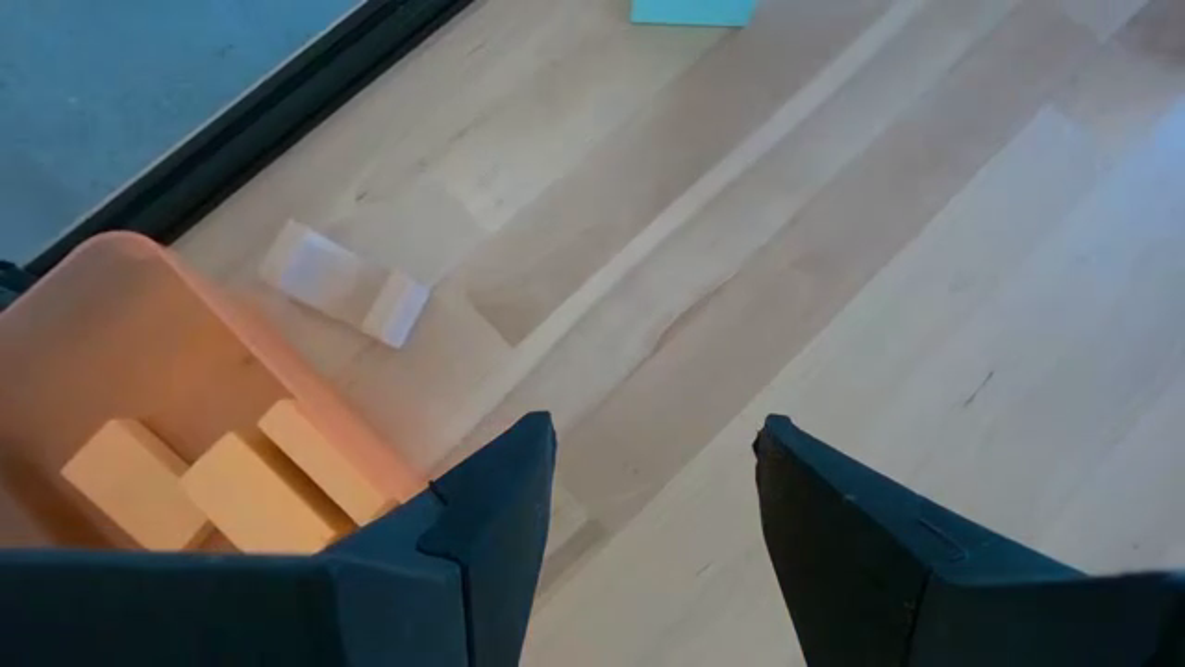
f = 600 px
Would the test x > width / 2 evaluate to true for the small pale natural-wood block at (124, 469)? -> no
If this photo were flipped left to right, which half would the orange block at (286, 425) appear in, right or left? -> right
